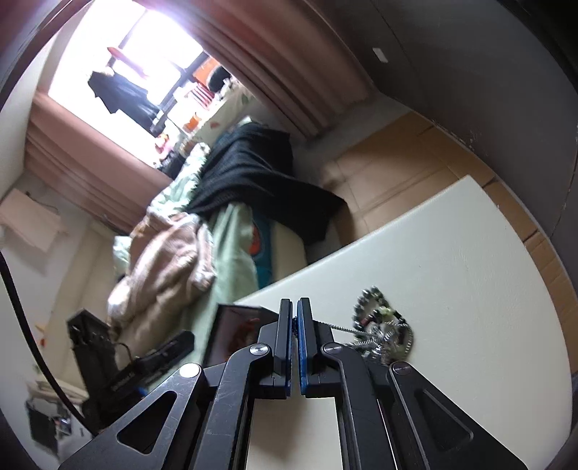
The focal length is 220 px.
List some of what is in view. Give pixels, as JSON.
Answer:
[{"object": "silver chain", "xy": [343, 328]}]

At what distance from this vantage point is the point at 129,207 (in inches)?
66.30

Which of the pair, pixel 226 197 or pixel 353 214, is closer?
pixel 226 197

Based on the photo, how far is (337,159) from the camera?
3.824 ft

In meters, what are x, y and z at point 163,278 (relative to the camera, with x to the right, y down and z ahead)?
(-0.332, 0.077, 0.501)

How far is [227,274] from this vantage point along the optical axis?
0.481 metres

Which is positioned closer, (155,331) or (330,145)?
(155,331)

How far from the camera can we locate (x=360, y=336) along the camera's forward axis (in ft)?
0.708

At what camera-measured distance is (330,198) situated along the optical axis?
0.902m

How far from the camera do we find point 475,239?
169 mm

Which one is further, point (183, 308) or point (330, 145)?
point (330, 145)

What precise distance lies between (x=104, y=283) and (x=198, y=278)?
1.995m

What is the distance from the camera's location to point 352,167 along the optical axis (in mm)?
1051

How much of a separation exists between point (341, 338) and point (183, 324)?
407mm

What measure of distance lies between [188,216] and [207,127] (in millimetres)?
1102

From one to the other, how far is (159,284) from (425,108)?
1282 mm

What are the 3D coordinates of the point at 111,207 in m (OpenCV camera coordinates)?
(-1.779, -0.406, 1.621)

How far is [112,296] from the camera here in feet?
2.232
